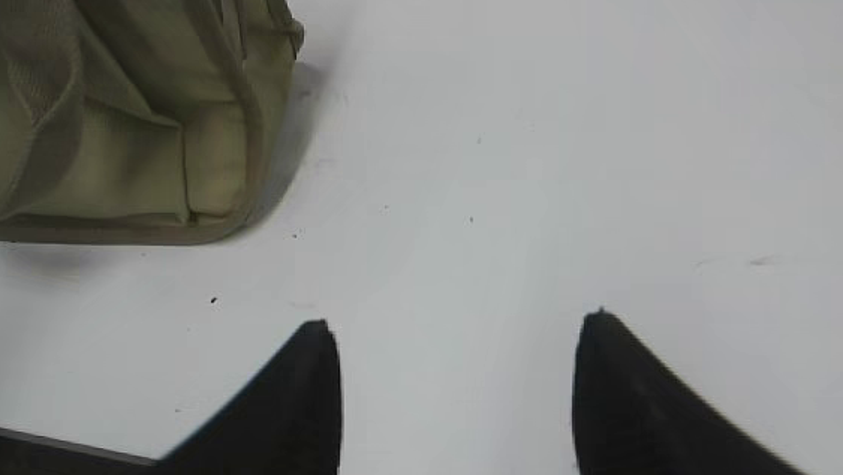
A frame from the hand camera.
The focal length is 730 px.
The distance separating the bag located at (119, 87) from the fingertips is 28.7 centimeters.
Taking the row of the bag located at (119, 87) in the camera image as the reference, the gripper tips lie below it.
